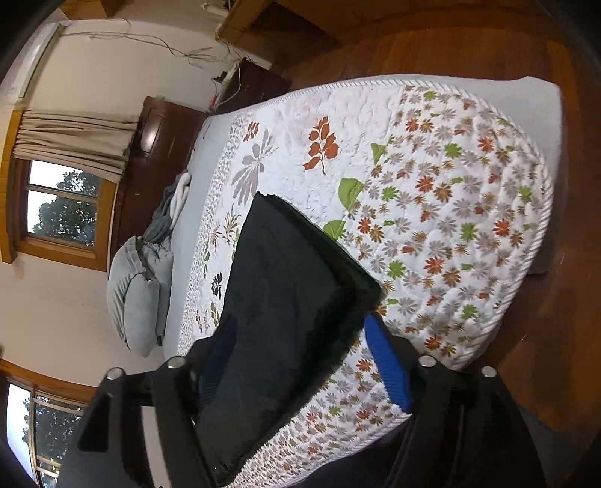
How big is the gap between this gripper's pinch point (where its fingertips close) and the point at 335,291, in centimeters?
4.9

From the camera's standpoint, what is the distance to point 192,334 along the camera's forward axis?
2.580 feet

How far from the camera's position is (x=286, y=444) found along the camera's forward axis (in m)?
0.233

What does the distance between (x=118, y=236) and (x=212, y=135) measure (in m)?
1.494

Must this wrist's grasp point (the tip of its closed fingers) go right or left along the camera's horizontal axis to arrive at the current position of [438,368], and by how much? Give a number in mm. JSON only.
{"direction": "right", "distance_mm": 50}

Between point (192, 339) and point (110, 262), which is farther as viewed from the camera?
point (110, 262)

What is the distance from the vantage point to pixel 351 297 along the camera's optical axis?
17.1 centimetres

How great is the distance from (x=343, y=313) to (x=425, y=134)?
0.161m

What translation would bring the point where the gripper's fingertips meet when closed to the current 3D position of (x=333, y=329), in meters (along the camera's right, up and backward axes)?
(0.027, -0.026, -0.055)

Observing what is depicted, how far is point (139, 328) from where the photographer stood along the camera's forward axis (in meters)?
1.261

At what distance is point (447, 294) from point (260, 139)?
0.440 m

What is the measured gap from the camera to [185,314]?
904 millimetres

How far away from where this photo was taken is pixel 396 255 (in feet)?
0.533

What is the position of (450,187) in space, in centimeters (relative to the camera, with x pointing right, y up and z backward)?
(10.6, 4.8, -13.2)

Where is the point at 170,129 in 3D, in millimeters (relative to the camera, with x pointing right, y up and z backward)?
(-1094, 1062, -1522)

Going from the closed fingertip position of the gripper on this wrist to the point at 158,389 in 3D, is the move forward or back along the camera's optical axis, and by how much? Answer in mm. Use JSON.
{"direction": "back", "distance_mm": 70}

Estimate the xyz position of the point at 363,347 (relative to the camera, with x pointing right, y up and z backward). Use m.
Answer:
(0.054, -0.078, -0.181)

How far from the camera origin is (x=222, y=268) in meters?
0.478

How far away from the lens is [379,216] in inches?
6.96

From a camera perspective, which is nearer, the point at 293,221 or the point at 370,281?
the point at 370,281

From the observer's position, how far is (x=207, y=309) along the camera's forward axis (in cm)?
55.9

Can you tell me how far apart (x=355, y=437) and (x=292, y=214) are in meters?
0.252

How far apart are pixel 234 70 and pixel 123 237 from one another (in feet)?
5.884

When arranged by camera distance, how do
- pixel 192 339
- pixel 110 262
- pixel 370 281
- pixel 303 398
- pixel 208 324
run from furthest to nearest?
pixel 110 262 → pixel 192 339 → pixel 208 324 → pixel 303 398 → pixel 370 281

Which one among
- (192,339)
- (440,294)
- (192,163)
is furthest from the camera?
(192,163)

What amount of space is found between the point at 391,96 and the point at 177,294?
124.3 cm

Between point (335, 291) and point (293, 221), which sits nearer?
point (335, 291)
